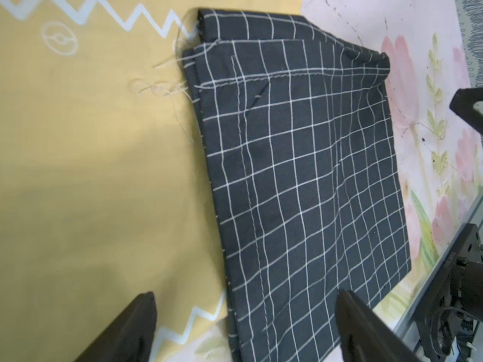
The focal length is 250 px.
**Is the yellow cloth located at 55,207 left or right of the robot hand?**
left

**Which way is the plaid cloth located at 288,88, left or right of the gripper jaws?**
right

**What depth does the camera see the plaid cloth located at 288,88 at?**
6.2 in

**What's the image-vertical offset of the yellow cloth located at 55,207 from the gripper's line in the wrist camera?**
1.1 in up

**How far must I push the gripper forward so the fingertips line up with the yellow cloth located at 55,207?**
0.8 in

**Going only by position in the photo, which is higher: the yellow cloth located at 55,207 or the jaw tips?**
the yellow cloth located at 55,207

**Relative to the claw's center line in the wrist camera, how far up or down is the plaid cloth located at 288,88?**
2.3 in up

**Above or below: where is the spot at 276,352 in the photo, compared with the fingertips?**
below

